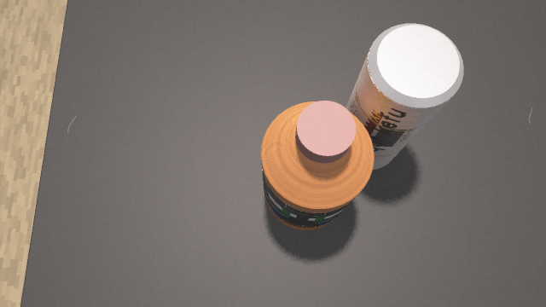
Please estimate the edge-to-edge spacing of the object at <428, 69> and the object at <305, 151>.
0.2 in.
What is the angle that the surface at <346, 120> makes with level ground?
0°.
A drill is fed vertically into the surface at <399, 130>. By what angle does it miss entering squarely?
90°.
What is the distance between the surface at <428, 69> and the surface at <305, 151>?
3.2 in.
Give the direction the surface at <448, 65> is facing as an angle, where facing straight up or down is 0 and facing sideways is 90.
0°.
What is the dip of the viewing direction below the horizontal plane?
72°.
